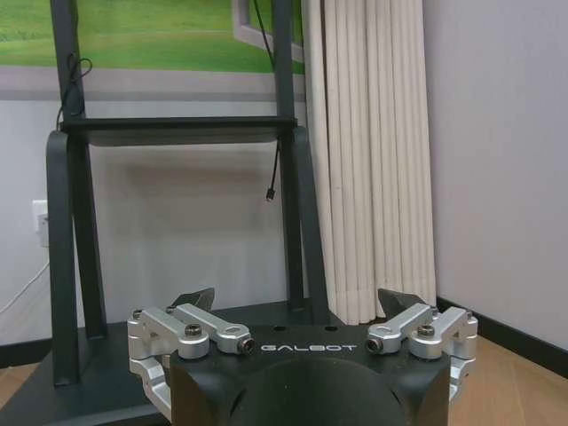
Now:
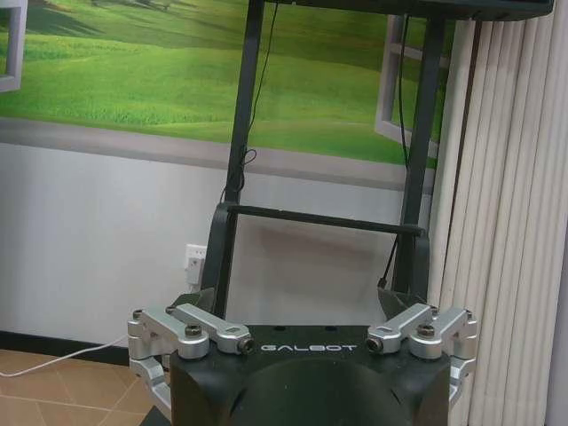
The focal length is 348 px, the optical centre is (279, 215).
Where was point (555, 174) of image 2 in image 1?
[410, 59]
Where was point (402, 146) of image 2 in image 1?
[267, 53]
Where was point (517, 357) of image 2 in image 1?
[407, 240]
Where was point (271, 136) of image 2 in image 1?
[113, 53]
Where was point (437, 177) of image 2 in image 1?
[308, 80]
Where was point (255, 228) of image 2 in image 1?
[118, 166]
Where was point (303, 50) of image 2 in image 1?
out of view
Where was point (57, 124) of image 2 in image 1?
out of view
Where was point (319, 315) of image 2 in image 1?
[214, 250]
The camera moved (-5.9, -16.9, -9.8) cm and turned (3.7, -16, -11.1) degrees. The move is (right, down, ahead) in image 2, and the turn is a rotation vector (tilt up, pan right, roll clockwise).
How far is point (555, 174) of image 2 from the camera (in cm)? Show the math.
In image 1: (410, 59)
Lens distortion: small
Corrected for the turn = (410, 59) rotated by (-3.7, 16, 11.1) degrees = (564, 103)
Disparity in y = 103 - 174 = -71 px
Pixels from centre = 103 - 215 = -112 px
Depth = (focal length * move down - pixels from centre * move ahead) / disparity = (348 * (-16.9) - (-112) * (-9.8)) / (-71) = (-5881.2 - 1097.6) / (-71) = -6978.8 / (-71) = 98.3 cm
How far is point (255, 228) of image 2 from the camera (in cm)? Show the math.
In image 1: (118, 166)
Lens distortion: small
Corrected for the turn = (118, 166) rotated by (-3.7, 16, 11.1) degrees = (234, 173)
Disparity in y = 173 - 228 = -55 px
Pixels from centre = 173 - 215 = -42 px
Depth = (focal length * move down - pixels from centre * move ahead) / disparity = (348 * (-16.9) - (-42) * (-9.8)) / (-55) = (-5881.2 - 411.6) / (-55) = -6292.8 / (-55) = 114.4 cm
